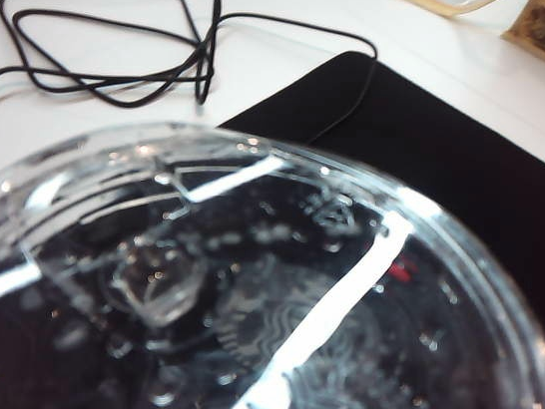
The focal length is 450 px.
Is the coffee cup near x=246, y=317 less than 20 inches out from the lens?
yes
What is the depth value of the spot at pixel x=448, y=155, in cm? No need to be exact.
27 centimetres
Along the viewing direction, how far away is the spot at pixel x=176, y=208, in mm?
215 millimetres
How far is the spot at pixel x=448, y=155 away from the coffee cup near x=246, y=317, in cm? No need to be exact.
17 centimetres
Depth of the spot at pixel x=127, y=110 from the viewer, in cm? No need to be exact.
25 centimetres
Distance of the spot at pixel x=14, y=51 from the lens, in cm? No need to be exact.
26 centimetres
